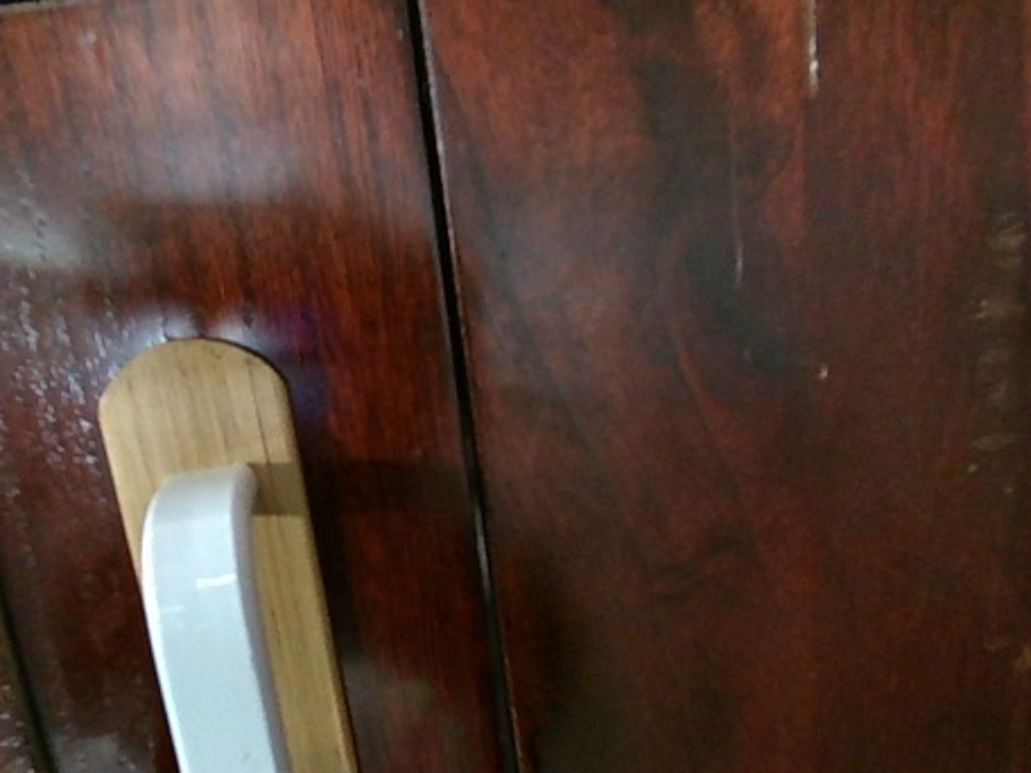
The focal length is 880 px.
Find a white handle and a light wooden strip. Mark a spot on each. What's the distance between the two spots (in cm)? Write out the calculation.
White handle: pixel (202, 600), depth ≈ 11.5 cm
Light wooden strip: pixel (197, 403), depth ≈ 13.5 cm
Difference across the image ≈ 2.9 cm
Depth difference = 13.5 - 11.5 = 2.0 cm
Distance = √(difference across the image² + depth difference²) = √(2.9² + 2.0²) = 3.5 cm
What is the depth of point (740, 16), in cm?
12.9
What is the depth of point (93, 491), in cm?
14.1
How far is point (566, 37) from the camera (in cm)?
12.8
